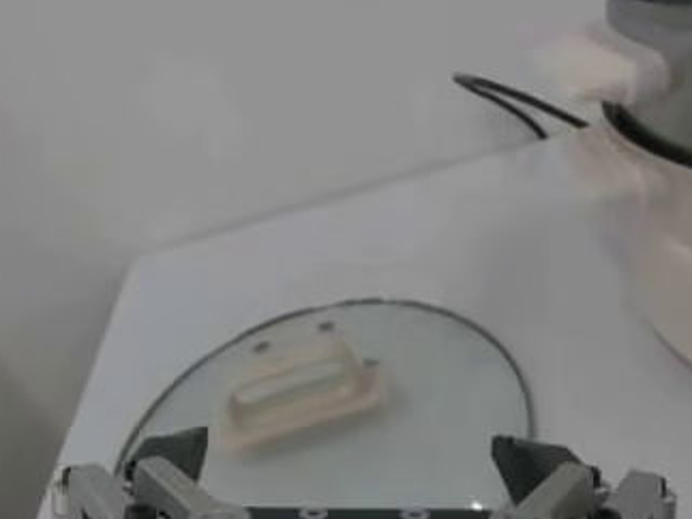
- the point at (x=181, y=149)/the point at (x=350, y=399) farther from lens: The point at (x=181, y=149).
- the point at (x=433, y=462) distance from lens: 16.4 inches.
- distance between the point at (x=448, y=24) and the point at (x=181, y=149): 11.2 inches.
